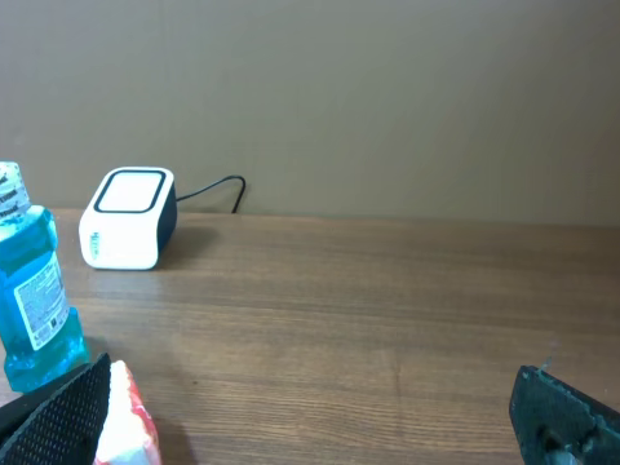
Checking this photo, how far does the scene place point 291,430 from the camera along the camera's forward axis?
0.974ft

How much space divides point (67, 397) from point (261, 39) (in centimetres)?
53.7

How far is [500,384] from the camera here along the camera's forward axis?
0.339 m

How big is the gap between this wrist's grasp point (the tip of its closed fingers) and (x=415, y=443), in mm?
235

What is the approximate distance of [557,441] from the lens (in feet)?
0.259

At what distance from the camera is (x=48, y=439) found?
0.245 feet

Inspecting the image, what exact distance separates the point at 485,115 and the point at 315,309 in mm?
359

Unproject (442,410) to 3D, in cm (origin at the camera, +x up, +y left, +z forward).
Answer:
(-13.4, -10.0, 31.5)

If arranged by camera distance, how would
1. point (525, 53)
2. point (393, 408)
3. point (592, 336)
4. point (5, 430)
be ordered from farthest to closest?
point (525, 53) > point (592, 336) > point (393, 408) > point (5, 430)

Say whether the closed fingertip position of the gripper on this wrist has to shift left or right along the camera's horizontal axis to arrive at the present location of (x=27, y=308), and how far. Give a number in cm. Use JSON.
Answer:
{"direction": "left", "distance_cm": 19.9}

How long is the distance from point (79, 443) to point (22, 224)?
253mm

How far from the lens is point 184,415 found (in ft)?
1.006

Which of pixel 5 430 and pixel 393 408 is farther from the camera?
pixel 393 408

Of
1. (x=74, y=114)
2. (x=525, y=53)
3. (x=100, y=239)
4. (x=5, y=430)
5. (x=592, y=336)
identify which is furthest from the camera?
(x=74, y=114)

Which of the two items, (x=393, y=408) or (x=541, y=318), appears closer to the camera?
(x=393, y=408)

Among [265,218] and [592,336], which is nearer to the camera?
[592,336]

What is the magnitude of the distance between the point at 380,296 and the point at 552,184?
0.345m

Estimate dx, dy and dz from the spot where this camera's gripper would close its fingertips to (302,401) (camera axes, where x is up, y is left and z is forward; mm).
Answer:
(-94, 5, 226)

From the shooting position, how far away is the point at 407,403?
32.0 cm

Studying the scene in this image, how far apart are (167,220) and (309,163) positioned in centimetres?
21.6

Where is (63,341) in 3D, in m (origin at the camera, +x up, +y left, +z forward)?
(-0.086, 0.194, 0.329)

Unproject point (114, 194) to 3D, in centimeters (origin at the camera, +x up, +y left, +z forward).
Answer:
(4.6, 23.5, 50.1)

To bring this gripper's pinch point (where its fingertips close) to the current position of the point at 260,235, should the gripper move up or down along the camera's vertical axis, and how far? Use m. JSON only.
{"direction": "up", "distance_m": 0.030}

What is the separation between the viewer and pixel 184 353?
14.39 inches

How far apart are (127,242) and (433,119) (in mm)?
422

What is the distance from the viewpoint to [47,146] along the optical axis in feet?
2.022

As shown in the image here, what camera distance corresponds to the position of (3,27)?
546 mm
